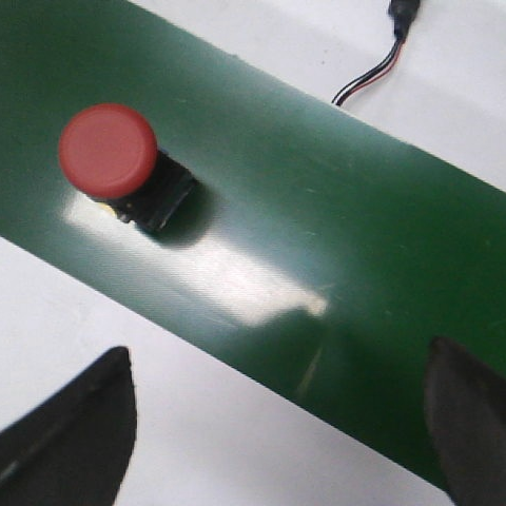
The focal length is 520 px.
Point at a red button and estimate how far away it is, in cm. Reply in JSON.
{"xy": [108, 148], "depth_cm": 18.6}
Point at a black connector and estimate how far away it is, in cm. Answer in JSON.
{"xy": [401, 25], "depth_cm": 34.6}
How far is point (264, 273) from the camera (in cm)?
26.4
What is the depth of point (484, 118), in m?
0.343
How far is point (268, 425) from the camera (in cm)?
32.1
